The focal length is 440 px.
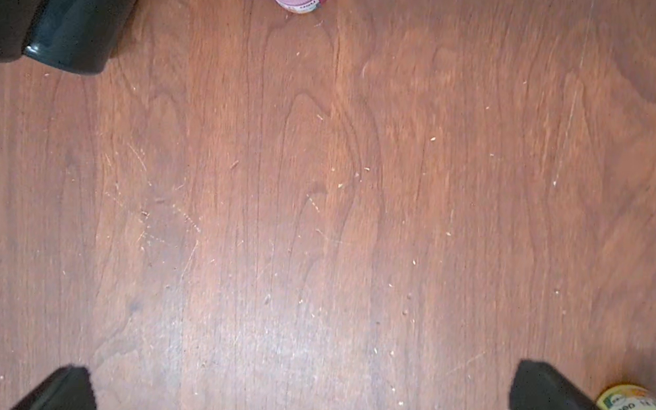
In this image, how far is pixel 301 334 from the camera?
265mm

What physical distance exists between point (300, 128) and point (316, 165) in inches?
0.84

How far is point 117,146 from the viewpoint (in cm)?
26.1

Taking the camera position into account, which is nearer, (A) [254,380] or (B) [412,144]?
(B) [412,144]

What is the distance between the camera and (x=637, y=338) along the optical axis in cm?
24.0

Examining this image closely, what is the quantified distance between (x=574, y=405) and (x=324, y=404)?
0.660ft

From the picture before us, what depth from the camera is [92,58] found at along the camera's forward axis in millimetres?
217

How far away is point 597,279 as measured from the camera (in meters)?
0.24

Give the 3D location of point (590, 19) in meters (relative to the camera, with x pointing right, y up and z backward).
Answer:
(0.129, 0.086, -0.215)

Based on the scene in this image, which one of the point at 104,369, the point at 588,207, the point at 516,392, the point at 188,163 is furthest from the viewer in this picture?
the point at 104,369

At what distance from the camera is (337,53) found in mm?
234

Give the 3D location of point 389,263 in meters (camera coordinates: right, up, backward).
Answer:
(0.033, -0.028, -0.251)

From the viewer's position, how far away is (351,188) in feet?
0.81

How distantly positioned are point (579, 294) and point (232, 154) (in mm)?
196

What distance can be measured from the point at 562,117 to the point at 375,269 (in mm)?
121

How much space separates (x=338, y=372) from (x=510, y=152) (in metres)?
0.15

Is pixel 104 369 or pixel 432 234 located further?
pixel 104 369

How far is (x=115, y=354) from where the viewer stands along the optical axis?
0.28 meters

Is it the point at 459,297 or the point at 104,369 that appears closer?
the point at 459,297

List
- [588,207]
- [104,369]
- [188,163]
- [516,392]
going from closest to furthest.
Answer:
[516,392]
[588,207]
[188,163]
[104,369]

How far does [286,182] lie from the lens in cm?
25.1

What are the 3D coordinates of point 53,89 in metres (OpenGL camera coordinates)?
(-0.169, 0.067, -0.260)

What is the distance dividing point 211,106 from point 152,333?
0.14 metres
